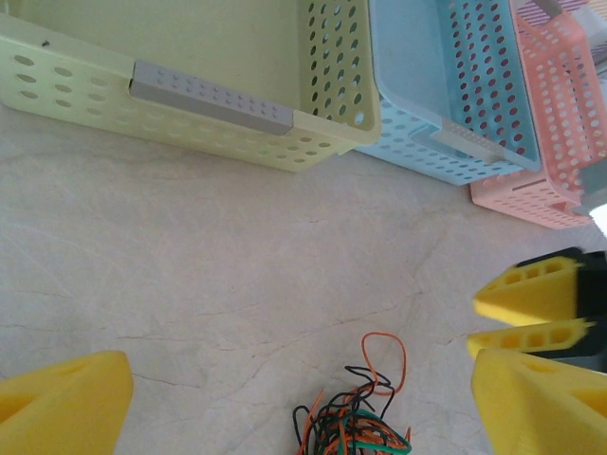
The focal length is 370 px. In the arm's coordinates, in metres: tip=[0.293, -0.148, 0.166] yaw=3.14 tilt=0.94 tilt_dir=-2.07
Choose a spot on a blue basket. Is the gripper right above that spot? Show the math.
Blue basket: at (456, 111)
Going straight down, the gripper lands at: (157, 364)
Offset right in the image ~ 0.293 m
Offset up in the image ~ 0.268 m
Image right, in the arm's axes = (cos(yaw), sin(yaw)) = (cos(3.14), sin(3.14)) = (-1.000, 0.002)
Image up, in the arm's axes = (-sin(yaw), cos(yaw)) = (-0.002, -1.000)
Move = offset right * image right + offset up * image up = 0.293 * (-1.000, 0.002) + 0.268 * (-0.002, -1.000) = (-0.294, -0.267) m
New position = tip + move = (0.293, -0.148) + (-0.294, -0.267) = (-0.001, -0.415) m
Distance to move = sqrt((-0.294)**2 + (-0.267)**2) = 0.397 m
Lined up (within 0.02 m)? 0.397 >= 0.02, so no
